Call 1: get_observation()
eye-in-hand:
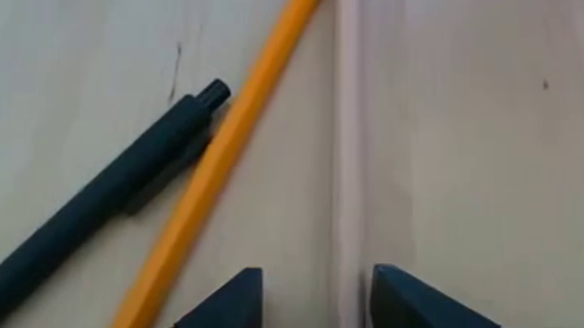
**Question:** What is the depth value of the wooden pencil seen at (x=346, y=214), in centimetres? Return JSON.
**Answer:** {"result_cm": 10.5}

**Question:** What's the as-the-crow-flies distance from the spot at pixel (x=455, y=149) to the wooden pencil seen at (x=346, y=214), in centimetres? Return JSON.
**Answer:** {"result_cm": 3.1}

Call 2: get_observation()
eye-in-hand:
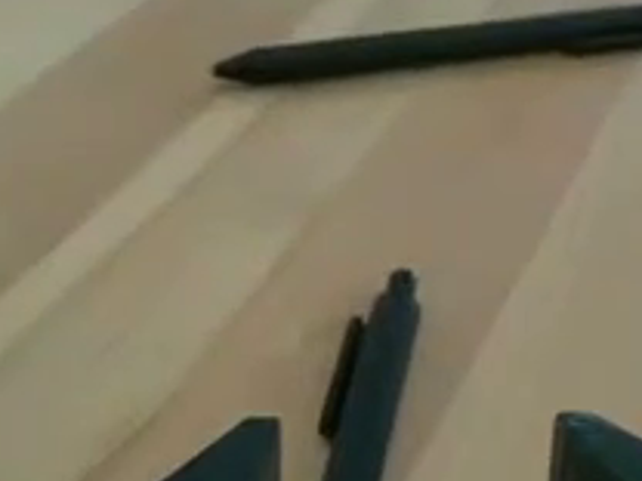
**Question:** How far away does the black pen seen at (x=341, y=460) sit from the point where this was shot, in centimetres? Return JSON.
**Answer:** {"result_cm": 17.8}

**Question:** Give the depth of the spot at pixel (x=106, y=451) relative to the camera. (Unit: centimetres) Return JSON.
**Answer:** {"result_cm": 18.0}

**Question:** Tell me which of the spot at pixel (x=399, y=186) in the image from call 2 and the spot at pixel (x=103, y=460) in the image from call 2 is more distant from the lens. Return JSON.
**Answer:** {"result": "spot at pixel (x=399, y=186) in the image from call 2"}

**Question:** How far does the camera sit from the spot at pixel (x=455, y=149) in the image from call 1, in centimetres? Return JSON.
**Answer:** {"result_cm": 11.6}

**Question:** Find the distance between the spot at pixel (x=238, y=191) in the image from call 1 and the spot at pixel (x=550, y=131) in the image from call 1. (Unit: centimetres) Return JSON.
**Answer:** {"result_cm": 7.5}

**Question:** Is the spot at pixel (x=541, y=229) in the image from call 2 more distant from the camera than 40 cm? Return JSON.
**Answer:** {"result": false}

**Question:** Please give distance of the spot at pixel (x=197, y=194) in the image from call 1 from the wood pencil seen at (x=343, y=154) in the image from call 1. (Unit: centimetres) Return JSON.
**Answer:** {"result_cm": 3.4}

